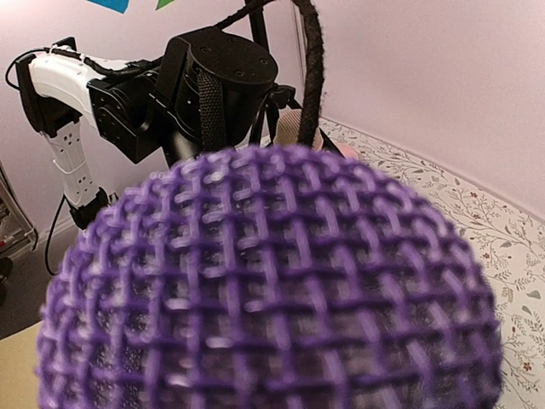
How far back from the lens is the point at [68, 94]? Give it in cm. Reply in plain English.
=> The estimated depth of the point at [68, 94] from the camera is 24.1 cm.
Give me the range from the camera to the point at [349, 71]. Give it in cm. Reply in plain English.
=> The distance from the camera to the point at [349, 71] is 78.8 cm.
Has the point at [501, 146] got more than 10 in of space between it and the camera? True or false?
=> true
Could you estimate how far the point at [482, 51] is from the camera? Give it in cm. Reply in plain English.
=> The point at [482, 51] is at a depth of 43.1 cm.
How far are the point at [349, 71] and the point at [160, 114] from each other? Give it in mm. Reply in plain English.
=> Measured point to point, the point at [349, 71] and the point at [160, 114] are 745 mm apart.
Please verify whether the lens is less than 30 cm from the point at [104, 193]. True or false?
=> false
